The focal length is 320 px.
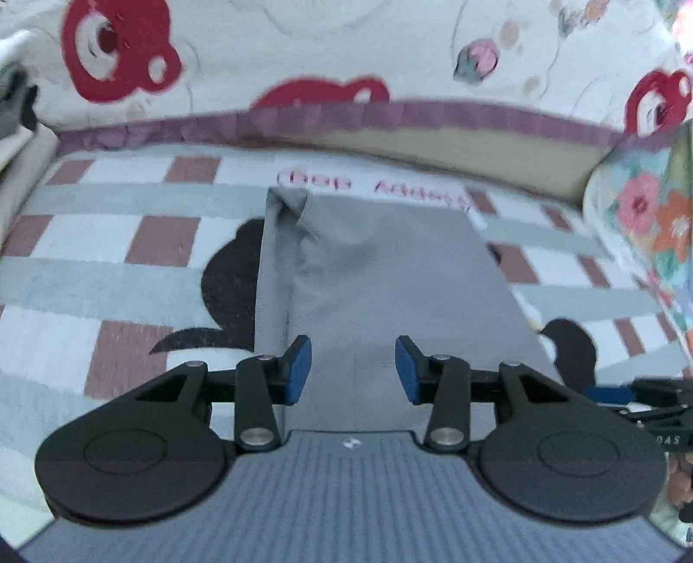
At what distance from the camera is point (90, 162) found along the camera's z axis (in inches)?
13.05

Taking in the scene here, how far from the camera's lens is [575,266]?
0.43 meters

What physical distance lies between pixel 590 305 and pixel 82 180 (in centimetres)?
72.4

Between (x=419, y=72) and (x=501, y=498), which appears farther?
(x=419, y=72)

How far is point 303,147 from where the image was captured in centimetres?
45.0

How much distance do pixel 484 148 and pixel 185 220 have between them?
46.1cm

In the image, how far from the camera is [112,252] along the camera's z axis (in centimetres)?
25.5

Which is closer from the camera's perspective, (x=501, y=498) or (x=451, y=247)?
(x=501, y=498)

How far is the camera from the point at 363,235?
1.098ft

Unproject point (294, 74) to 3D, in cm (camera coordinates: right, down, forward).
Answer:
(-7.6, -25.9, 37.0)

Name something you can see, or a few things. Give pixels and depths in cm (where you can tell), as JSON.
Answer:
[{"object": "checked bedsheet", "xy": [108, 269], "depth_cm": 24.4}, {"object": "grey garment", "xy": [381, 277], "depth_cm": 30.6}, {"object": "floral cloth", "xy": [650, 225]}]

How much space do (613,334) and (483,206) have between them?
28.3 cm

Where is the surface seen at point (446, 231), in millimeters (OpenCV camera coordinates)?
(117, -47, 386)

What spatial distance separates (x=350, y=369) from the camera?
0.770 feet

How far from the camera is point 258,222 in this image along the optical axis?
0.33 meters

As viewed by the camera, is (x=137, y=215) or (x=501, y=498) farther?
(x=137, y=215)

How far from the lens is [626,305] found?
1.331 ft

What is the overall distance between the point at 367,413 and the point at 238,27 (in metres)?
0.45
